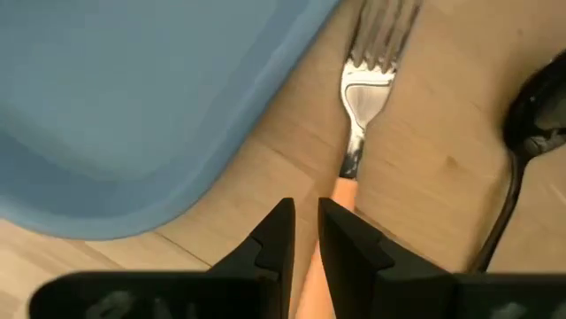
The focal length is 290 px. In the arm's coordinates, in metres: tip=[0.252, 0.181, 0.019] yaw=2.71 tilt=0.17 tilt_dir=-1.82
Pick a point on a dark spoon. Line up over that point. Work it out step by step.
Dark spoon: pixel (522, 133)
Where the gripper would land: (306, 186)
Error right in the picture ≈ 0.095 m
Error up in the picture ≈ 0.027 m
Picture right, in the arm's axes = (cos(yaw), sin(yaw)) = (cos(2.71), sin(2.71)) = (-0.908, 0.418)
Picture up, in the arm's axes = (-sin(yaw), cos(yaw)) = (-0.418, -0.908)
Move = error right * picture right + error up * picture up = 0.095 * (-0.908, 0.418) + 0.027 * (-0.418, -0.908) = (-0.098, 0.015) m
New position = tip + move = (0.252, 0.181) + (-0.098, 0.015) = (0.154, 0.196) m
Distance to move = sqrt((-0.098)^2 + 0.015^2) = 0.099 m
Lined up before moving (within 0.02 m)? 0.099 >= 0.02, so no
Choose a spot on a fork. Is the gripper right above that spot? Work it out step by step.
Fork: pixel (358, 98)
Where the gripper would land: (306, 186)
Error right in the picture ≈ 0.023 m
Error up in the picture ≈ 0.041 m
Picture right, in the arm's axes = (cos(yaw), sin(yaw)) = (cos(2.71), sin(2.71)) = (-0.908, 0.418)
Picture up, in the arm's axes = (-sin(yaw), cos(yaw)) = (-0.418, -0.908)
Move = error right * picture right + error up * picture up = 0.023 * (-0.908, 0.418) + 0.041 * (-0.418, -0.908) = (-0.038, -0.028) m
New position = tip + move = (0.252, 0.181) + (-0.038, -0.028) = (0.214, 0.153) m
Distance to move = sqrt((-0.038)^2 + (-0.028)^2) = 0.047 m
Lined up (within 0.02 m)? 0.047 >= 0.02, so no
